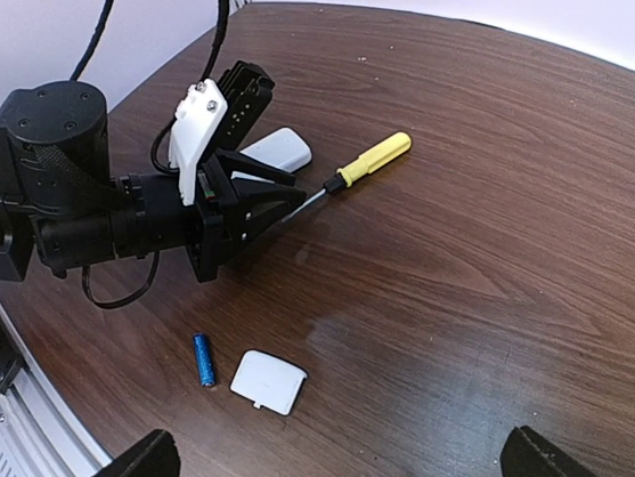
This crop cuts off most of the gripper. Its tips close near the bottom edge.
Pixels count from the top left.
How big a vertical shift, in the gripper's own frame, aims the gripper at the screwdriver in centimetres? Round it. Answer: Roughly 3 centimeters up.
Are my fingertips within 36 centimeters of the battery seen at column 201, row 339? Answer: Yes.
So is the screwdriver left of the fingers, or right of them? Answer: Right, no doubt.
Looking down the gripper's axis, how far ahead of the tips is the screwdriver in centimetres? Round it. Answer: About 30 centimeters, forward only.
